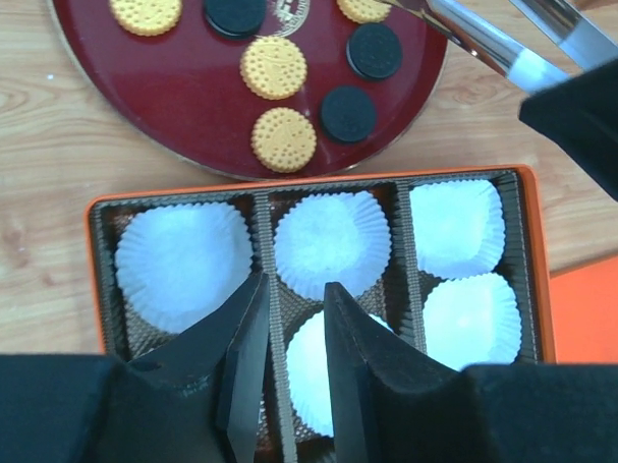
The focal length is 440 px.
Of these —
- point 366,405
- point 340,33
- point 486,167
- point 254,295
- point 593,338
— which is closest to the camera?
point 366,405

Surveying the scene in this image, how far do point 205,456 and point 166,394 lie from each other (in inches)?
0.91

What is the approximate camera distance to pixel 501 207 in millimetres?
363

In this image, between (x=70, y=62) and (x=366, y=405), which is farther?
(x=70, y=62)

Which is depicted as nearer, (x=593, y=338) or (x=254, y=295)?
(x=254, y=295)

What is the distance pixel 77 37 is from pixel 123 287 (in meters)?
0.175

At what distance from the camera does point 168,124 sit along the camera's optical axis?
313 mm

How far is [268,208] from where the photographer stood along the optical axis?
0.318 m

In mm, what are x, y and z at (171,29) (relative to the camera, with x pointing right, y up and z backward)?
(-100, 148, -317)

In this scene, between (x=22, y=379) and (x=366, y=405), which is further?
(x=366, y=405)

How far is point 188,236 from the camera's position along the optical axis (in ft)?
0.992

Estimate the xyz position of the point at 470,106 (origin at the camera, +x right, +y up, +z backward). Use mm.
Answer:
(143, 111, -393)

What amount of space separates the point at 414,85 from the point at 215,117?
0.168m

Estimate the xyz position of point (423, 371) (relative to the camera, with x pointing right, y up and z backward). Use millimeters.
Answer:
(19, -24, -75)

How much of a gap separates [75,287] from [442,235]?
0.282 m

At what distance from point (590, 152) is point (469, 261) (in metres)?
0.174

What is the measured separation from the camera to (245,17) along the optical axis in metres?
0.322

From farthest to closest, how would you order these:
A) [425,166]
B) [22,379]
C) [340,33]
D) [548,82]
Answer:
[425,166], [340,33], [548,82], [22,379]

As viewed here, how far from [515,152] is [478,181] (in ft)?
0.240

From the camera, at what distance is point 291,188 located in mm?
292

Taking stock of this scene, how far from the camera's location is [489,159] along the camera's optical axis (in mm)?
396

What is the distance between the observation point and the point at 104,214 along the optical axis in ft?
0.878

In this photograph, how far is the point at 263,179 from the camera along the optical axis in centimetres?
30.8
